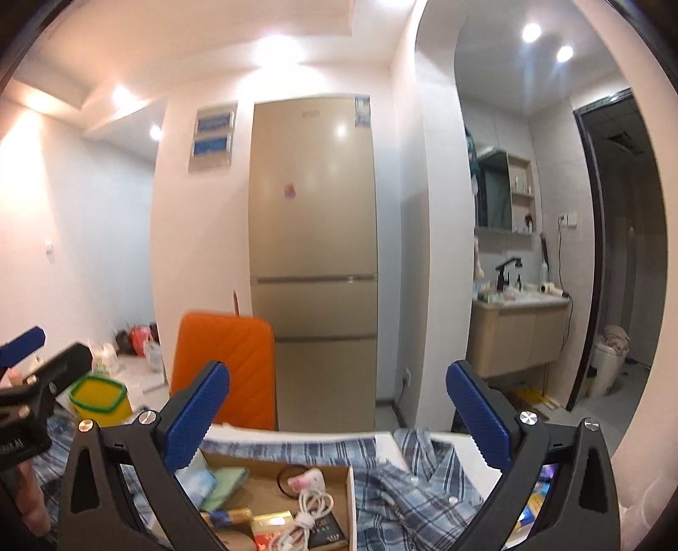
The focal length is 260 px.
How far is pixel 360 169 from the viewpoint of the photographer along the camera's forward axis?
971 millimetres

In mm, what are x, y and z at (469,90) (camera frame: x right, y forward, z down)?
(973, 1341, -1457)

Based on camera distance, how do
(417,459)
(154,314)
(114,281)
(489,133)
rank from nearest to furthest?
(417,459)
(489,133)
(114,281)
(154,314)

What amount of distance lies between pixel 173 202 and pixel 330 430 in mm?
1664

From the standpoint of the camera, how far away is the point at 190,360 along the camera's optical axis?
64.8cm

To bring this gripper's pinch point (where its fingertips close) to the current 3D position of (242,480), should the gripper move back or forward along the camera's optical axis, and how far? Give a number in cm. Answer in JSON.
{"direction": "forward", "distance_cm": 13.4}

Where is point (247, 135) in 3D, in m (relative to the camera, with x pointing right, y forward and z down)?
(-0.584, 1.388, -0.960)

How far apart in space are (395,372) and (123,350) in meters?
2.842

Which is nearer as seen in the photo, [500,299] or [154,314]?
[500,299]

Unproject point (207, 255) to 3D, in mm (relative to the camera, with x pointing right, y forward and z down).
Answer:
(-816, 1473, -188)

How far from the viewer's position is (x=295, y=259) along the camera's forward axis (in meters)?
1.000

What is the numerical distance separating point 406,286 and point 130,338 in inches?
113.13

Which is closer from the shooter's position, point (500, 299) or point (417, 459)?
point (417, 459)

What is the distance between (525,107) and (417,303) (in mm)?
1887

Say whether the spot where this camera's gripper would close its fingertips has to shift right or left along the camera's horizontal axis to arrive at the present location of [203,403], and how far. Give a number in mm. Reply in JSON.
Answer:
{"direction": "left", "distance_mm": 52}

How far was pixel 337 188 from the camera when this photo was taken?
97.6 cm

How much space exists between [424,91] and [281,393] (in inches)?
63.78

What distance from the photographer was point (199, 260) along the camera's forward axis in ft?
4.834

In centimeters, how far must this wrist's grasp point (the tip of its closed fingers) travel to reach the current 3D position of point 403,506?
27.0

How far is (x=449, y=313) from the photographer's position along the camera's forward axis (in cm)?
113.4

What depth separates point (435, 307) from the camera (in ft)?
3.700

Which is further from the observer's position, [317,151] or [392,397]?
[392,397]

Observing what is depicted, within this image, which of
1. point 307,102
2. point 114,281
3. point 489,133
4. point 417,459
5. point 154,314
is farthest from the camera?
point 154,314

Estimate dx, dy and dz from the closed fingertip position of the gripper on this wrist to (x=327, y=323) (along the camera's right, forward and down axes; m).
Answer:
(-0.047, 0.908, 0.112)

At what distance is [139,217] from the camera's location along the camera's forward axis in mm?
2508

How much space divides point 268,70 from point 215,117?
1.682ft

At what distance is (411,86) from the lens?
3.456 feet
